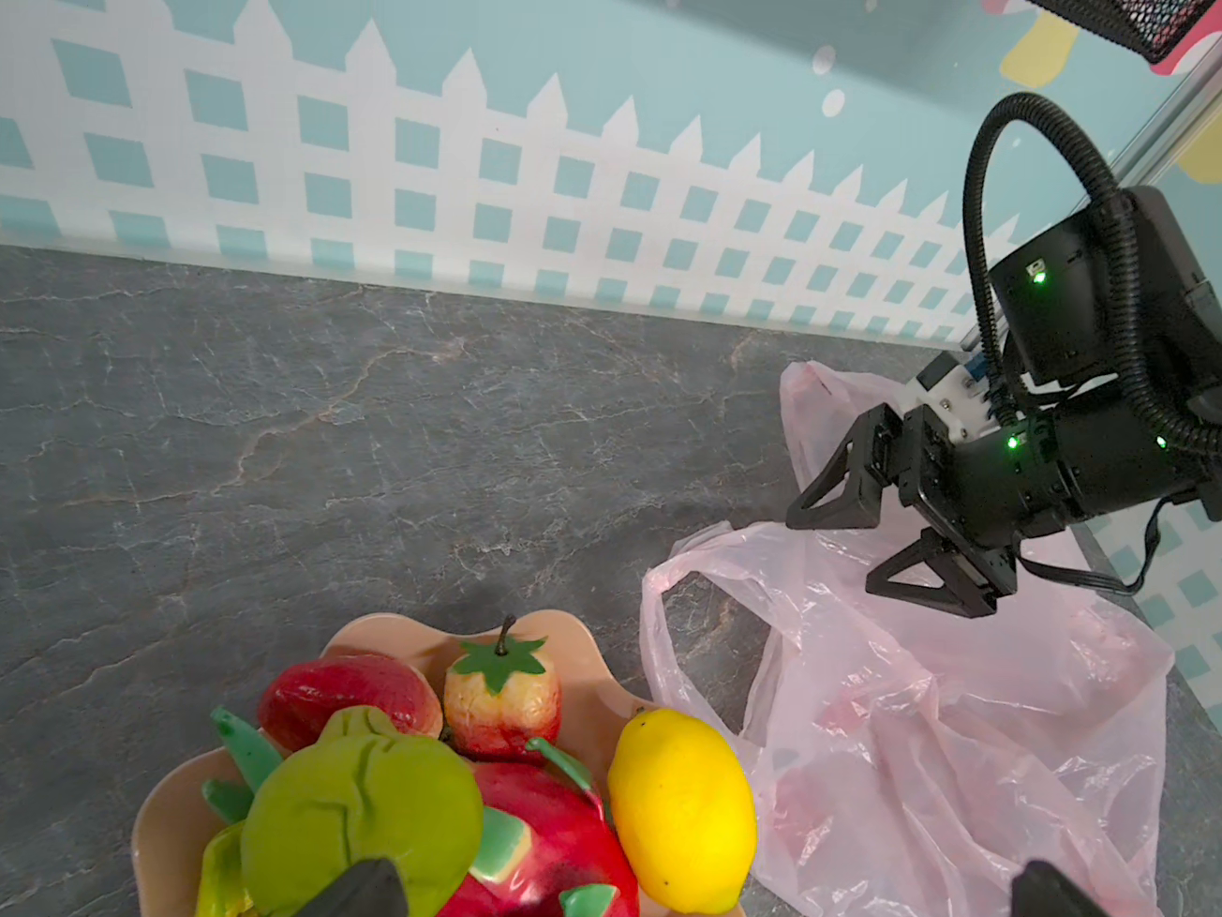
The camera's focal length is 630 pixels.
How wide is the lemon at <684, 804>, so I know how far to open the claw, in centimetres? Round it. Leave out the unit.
6

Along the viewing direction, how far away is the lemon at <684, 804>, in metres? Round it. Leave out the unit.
0.28

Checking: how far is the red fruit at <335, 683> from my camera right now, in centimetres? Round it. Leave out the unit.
26

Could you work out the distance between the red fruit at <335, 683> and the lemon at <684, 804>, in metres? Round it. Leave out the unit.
0.15

